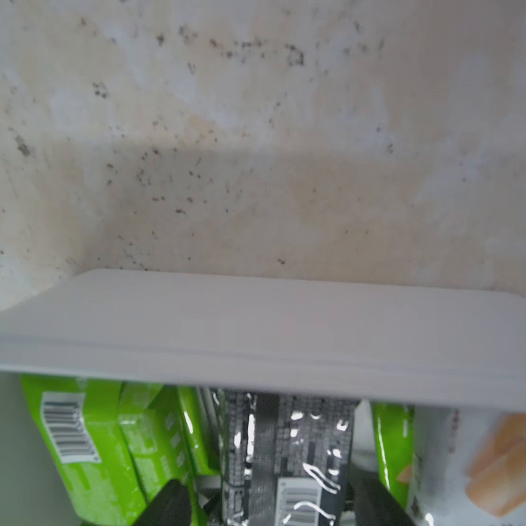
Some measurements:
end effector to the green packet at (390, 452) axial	1 centimetre.
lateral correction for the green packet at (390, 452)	Right.
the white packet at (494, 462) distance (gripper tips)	6 centimetres.
